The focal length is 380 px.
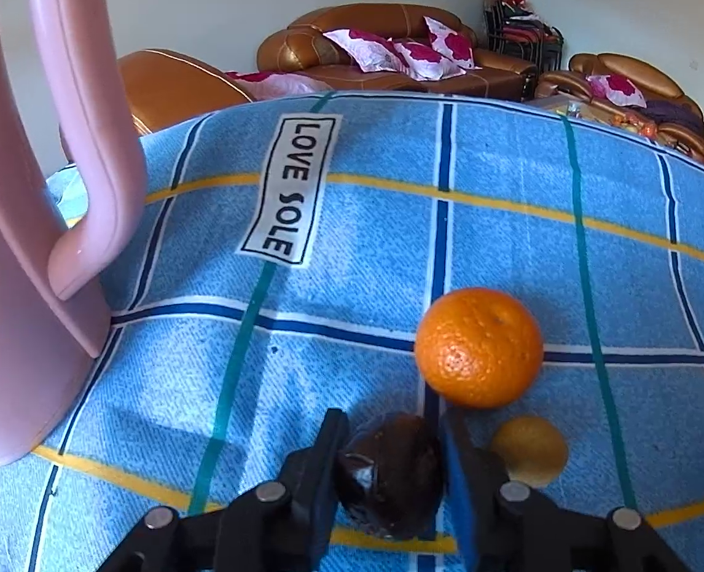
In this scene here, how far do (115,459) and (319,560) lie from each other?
0.319 feet

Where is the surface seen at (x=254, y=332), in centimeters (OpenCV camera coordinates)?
(-4.0, 1.8, 15.0)

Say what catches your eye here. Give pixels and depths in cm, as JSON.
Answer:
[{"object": "orange", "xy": [477, 346], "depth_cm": 11.5}, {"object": "dark fruit", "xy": [395, 479], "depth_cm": 8.6}]

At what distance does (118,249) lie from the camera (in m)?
0.127

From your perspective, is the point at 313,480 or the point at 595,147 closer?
the point at 313,480

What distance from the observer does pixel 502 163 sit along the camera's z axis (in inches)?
7.58

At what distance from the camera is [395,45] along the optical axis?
201.3cm

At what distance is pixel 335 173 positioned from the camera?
19.2 centimetres

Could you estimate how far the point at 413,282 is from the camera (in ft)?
0.550

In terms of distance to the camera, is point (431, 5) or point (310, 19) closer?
point (310, 19)

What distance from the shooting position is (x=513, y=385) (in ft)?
0.372

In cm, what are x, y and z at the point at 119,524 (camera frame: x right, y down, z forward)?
(-8.4, 7.8, 9.2)

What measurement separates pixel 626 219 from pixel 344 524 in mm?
221

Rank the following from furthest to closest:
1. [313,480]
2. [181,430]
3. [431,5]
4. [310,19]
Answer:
[431,5] → [310,19] → [181,430] → [313,480]

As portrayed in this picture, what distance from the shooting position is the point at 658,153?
19.1 cm

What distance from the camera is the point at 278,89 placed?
111.1cm

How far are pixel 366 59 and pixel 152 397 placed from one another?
2082 mm

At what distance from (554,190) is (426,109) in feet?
0.295
